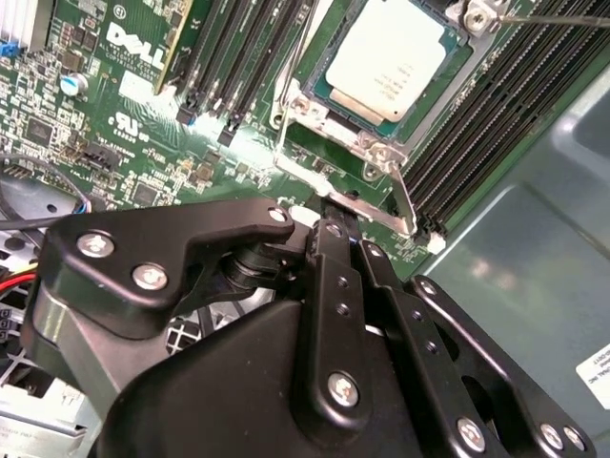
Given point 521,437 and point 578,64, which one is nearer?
point 521,437

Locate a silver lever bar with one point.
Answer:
(381,213)

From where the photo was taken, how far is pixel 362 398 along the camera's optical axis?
6.4 cm

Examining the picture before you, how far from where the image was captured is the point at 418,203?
207mm

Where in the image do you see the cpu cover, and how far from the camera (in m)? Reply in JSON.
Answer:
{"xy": [315, 107], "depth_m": 0.178}

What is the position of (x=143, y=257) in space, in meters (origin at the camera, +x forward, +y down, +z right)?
(0.073, 0.006, -0.031)

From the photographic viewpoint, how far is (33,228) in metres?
0.197

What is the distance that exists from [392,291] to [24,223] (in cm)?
19.4

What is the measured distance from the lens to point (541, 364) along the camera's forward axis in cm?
14.2

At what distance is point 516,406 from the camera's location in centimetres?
8.6

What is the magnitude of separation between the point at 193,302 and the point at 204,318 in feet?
0.317

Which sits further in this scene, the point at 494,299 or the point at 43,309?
the point at 494,299

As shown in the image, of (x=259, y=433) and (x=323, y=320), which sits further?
(x=323, y=320)

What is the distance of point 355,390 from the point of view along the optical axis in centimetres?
6.5

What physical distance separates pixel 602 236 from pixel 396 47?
0.367 ft

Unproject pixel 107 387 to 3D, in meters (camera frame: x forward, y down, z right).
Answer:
(0.061, 0.026, -0.032)

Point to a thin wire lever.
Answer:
(288, 91)

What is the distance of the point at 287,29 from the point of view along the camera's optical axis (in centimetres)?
16.4

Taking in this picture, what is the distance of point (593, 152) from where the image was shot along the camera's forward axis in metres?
0.166
